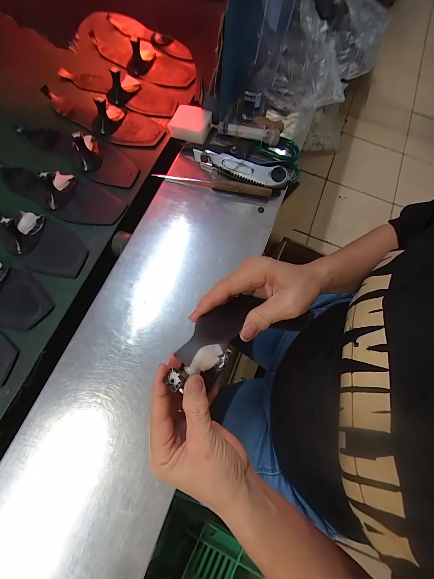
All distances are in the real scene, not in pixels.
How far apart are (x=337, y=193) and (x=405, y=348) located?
1591mm

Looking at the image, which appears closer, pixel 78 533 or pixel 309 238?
pixel 78 533

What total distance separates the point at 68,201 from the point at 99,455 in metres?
0.373

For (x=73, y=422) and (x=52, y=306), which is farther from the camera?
(x=52, y=306)

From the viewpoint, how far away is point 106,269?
406mm

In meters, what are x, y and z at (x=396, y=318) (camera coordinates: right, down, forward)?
(0.153, 0.024, 0.219)

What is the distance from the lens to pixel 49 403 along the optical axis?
1.033 ft

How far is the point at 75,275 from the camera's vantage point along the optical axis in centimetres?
38.9

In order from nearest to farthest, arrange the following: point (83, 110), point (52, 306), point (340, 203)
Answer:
1. point (52, 306)
2. point (83, 110)
3. point (340, 203)

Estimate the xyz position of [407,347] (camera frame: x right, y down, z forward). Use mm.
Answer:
(153, 46, 206)

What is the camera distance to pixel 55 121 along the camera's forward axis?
0.484m

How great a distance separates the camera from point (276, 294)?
0.850ft

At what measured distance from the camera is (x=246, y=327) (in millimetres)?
244

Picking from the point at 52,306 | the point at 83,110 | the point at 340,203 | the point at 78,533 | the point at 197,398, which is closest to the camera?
the point at 197,398

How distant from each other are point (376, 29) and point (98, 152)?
1.925ft

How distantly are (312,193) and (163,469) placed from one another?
5.119 feet

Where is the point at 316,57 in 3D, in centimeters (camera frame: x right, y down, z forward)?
(17.1, -40.1, 44.4)

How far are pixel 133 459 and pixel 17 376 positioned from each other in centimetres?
19.0

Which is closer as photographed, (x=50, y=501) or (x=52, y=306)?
(x=50, y=501)

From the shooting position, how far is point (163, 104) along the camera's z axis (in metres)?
0.498

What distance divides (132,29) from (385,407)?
828 mm

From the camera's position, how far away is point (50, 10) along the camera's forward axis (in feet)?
1.320

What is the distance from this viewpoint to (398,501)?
6.77 inches
